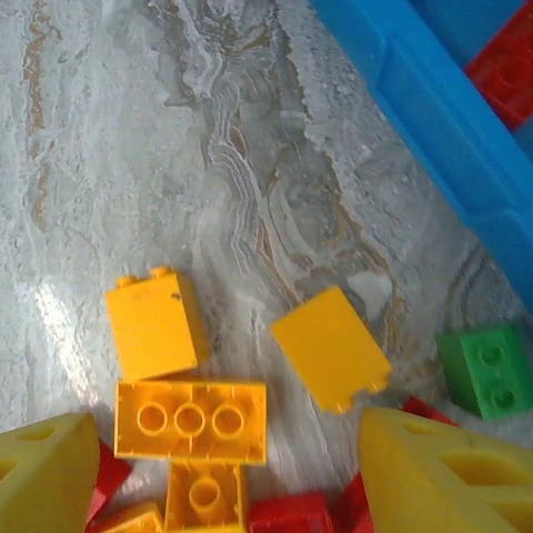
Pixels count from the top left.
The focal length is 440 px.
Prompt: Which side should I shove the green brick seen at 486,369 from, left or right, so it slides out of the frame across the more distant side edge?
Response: right

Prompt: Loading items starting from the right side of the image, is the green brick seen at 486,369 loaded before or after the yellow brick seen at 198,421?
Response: before

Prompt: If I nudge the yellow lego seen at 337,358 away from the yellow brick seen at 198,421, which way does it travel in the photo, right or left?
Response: right

